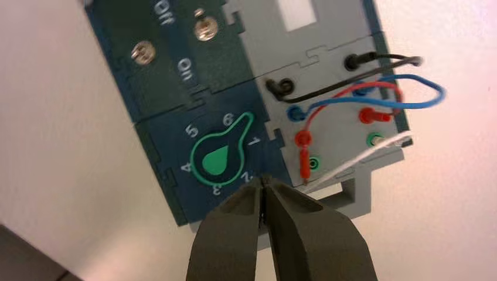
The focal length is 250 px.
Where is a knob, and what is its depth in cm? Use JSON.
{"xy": [220, 156], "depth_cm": 19.2}
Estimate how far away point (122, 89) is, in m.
0.205
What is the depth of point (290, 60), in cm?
20.1
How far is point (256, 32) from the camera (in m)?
0.198
